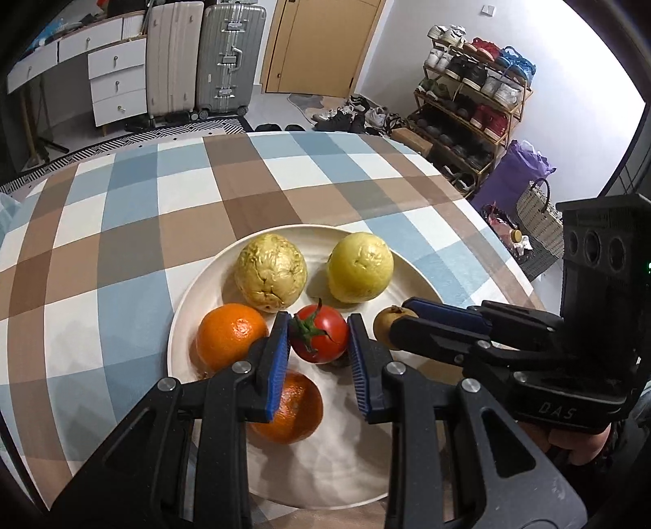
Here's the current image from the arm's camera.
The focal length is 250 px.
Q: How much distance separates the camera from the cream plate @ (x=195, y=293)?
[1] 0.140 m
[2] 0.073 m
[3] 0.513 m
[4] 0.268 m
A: [1]
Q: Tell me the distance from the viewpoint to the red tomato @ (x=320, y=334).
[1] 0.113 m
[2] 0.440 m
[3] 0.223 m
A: [1]
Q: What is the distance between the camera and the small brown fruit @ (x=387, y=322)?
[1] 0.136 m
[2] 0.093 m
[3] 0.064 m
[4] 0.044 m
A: [1]
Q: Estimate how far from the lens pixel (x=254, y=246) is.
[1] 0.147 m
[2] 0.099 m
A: [1]
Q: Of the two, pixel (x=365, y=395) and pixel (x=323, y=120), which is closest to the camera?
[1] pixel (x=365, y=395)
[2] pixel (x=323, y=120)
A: [1]
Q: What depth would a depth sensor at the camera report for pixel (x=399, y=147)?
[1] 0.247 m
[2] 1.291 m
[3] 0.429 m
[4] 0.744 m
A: [3]
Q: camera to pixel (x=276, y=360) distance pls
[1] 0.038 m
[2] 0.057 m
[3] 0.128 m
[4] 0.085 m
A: [4]
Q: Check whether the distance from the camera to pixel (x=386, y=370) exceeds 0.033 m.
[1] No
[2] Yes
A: [2]
